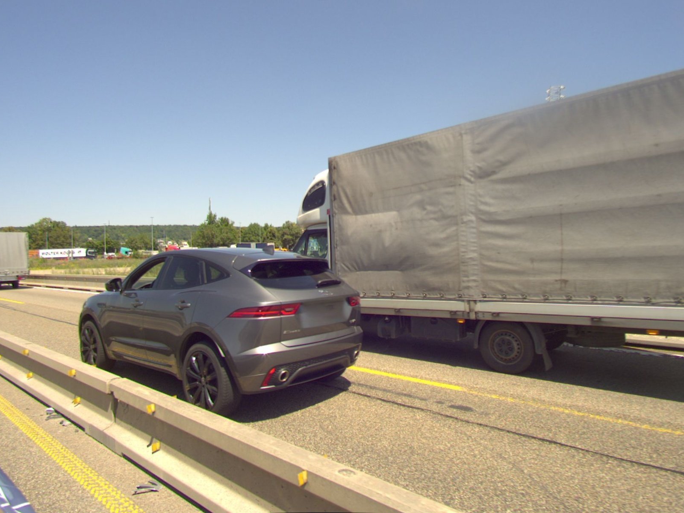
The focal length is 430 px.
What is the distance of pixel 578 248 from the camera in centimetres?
484

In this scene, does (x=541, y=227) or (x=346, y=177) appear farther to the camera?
(x=346, y=177)

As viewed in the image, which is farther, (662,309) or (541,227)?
(541,227)

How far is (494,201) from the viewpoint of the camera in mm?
5398

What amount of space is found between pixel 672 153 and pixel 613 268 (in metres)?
1.21

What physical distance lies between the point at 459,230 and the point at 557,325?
158cm

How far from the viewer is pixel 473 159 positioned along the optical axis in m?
5.51

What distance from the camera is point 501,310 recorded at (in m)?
5.36

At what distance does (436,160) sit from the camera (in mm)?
5925

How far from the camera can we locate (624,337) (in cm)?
530

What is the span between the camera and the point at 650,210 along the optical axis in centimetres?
446

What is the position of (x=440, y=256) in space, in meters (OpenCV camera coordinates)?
(1.33, 0.00, 5.82)

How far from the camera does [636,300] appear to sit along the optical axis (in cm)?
455

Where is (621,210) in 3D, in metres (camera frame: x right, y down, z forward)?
(2.94, -0.47, 4.60)

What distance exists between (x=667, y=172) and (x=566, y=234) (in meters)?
1.06

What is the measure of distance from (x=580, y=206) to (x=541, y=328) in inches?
57.4

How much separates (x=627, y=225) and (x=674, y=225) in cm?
38

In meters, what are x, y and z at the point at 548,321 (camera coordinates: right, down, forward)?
(2.41, 0.74, 5.09)

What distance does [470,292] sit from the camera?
558 cm

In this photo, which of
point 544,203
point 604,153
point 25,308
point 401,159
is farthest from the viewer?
point 25,308

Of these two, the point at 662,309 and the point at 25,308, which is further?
the point at 25,308

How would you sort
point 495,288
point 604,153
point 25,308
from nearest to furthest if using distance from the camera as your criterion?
point 604,153
point 495,288
point 25,308

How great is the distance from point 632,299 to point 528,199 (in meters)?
1.48
